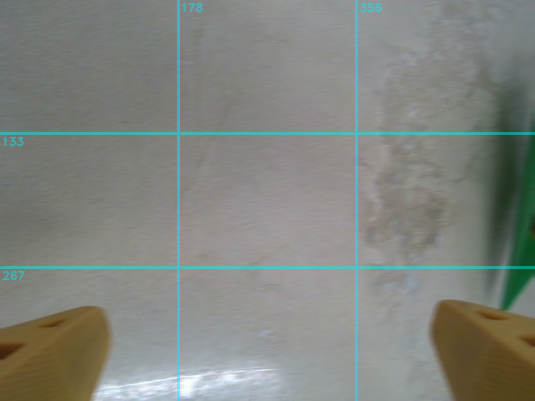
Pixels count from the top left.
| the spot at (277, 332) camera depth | 0.173 m |
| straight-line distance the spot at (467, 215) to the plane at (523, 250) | 0.053 m |
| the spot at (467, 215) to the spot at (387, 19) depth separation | 0.051 m |
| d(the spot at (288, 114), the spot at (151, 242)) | 0.093 m |
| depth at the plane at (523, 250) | 0.256 m |
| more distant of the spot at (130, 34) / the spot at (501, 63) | the spot at (501, 63) |
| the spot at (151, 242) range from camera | 0.141 m |
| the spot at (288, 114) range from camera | 0.172 m |
